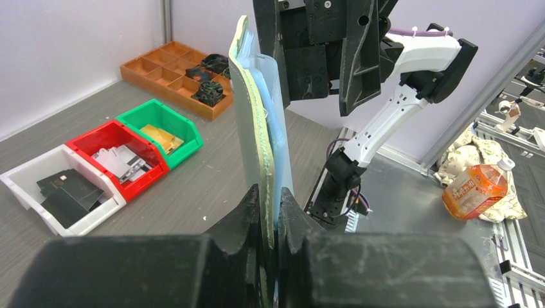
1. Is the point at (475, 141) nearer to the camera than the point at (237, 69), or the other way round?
The point at (237, 69).
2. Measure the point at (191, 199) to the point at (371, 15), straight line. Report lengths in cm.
55.3 cm.
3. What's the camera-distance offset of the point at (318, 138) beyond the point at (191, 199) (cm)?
26.2 cm.
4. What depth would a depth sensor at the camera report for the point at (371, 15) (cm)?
21.3 cm.
